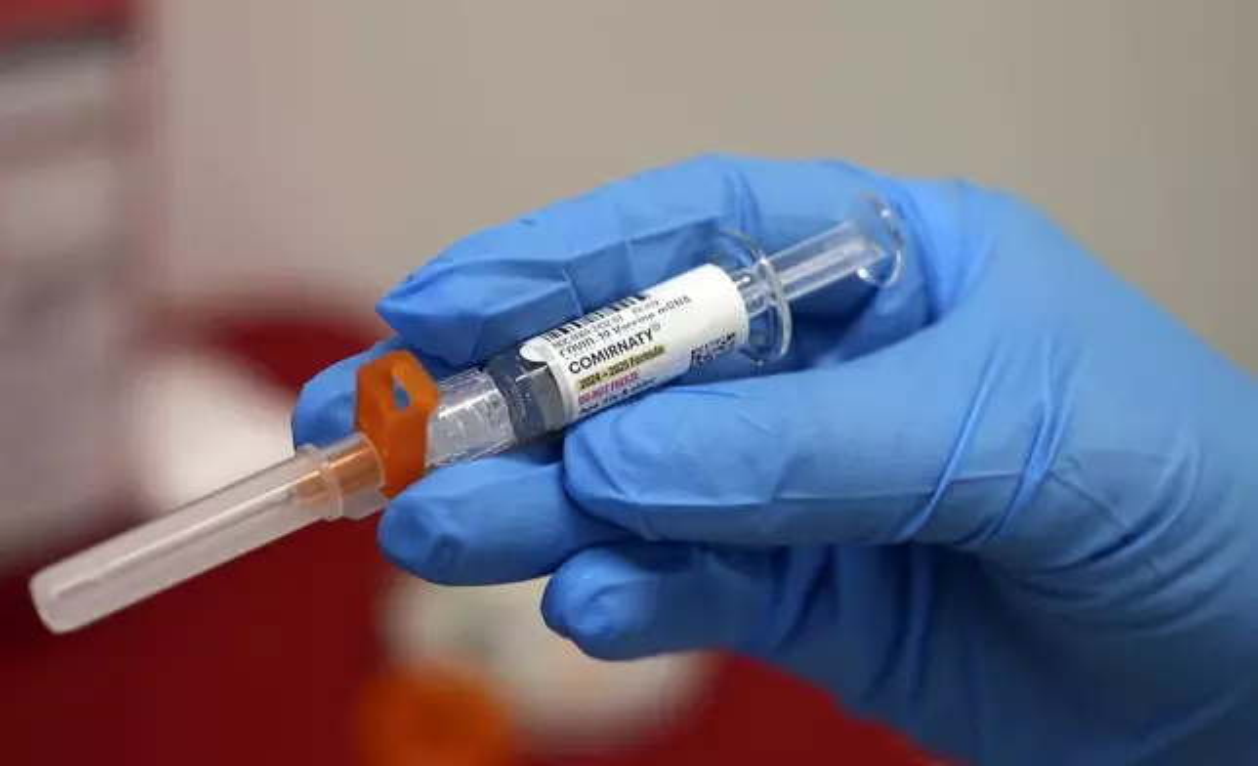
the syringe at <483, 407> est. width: 1.1 cm.
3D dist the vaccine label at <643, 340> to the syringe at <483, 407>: 2.4 cm.
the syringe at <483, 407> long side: 12.8 cm.
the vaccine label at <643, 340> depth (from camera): 27.7 cm.
